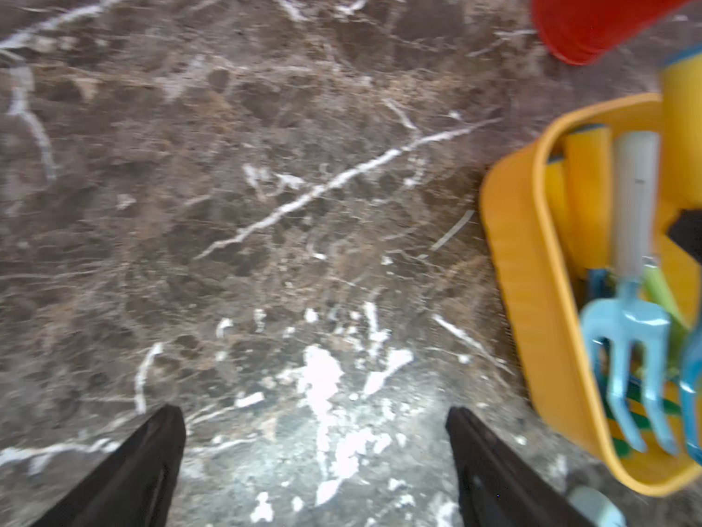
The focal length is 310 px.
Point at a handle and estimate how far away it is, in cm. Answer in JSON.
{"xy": [636, 146], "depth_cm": 22.9}
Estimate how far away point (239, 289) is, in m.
0.22
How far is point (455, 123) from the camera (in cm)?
26.5
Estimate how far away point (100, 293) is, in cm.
20.0
